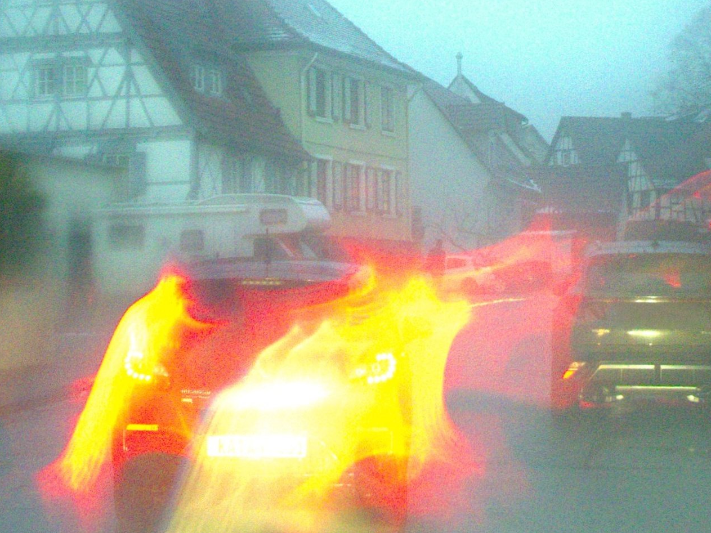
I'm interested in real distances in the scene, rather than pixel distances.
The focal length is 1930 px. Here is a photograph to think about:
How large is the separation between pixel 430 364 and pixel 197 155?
41.6m

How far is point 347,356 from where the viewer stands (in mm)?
9679

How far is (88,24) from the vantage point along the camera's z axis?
5174cm

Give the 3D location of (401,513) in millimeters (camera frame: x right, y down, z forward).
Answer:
(229, 1218, 9563)

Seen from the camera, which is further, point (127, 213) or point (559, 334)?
point (127, 213)

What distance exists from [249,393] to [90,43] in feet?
142

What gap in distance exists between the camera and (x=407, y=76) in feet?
215

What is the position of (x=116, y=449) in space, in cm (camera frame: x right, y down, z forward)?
(-119, 91, 963)

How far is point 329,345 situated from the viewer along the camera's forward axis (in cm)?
961

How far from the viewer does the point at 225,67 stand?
176ft

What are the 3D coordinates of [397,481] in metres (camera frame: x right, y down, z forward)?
(0.21, 1.07, 9.64)

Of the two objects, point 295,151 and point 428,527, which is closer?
point 428,527

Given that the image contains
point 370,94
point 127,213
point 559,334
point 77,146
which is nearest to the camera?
point 559,334

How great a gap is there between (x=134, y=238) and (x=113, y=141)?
5457mm

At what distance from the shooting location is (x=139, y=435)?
962 cm

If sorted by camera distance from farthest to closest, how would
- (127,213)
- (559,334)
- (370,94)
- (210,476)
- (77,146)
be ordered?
1. (370,94)
2. (77,146)
3. (127,213)
4. (559,334)
5. (210,476)

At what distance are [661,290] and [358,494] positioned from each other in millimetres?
7682

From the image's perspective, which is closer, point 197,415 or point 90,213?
point 197,415

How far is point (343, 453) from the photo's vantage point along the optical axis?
31.4 ft

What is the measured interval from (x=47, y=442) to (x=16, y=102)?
144ft

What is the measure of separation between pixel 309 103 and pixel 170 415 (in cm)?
4838

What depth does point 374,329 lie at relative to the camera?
969cm

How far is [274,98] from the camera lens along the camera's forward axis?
57.1 meters
